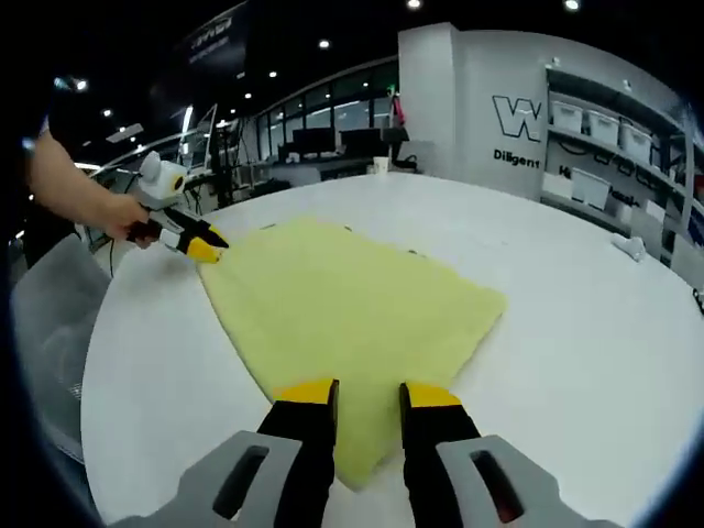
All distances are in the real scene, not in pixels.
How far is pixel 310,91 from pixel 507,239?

5403 millimeters.

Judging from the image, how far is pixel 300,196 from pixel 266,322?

528 millimeters.

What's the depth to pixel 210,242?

305 millimeters.

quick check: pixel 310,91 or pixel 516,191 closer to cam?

Pixel 516,191.

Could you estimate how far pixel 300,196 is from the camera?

628 millimeters.

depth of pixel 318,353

155 millimeters.

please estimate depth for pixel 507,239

343 millimeters.

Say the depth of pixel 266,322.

185 millimeters.

